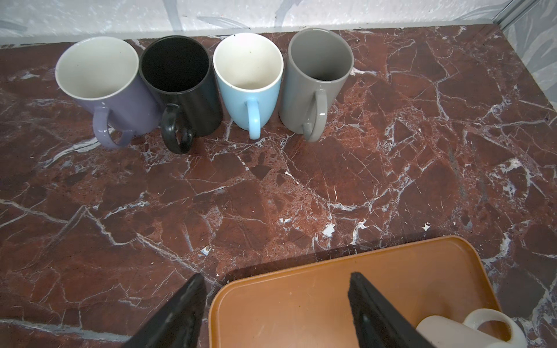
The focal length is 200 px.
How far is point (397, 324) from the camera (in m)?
0.06
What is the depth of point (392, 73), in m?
0.40
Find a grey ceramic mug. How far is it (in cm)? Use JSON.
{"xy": [320, 64], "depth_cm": 27.2}
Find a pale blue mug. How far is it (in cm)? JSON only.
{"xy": [248, 63], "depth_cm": 27.0}
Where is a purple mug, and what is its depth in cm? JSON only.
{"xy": [97, 67], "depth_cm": 25.2}
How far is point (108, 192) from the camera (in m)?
0.27
